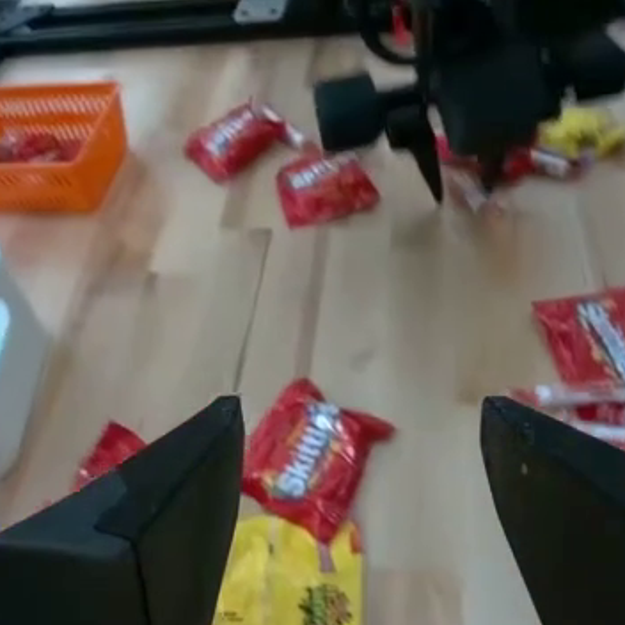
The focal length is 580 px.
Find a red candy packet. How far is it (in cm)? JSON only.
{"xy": [313, 437], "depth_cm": 32.0}
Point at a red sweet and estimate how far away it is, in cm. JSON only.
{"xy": [325, 187], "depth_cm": 44.2}
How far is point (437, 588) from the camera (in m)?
0.275
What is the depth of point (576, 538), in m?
0.075
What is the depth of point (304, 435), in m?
0.321
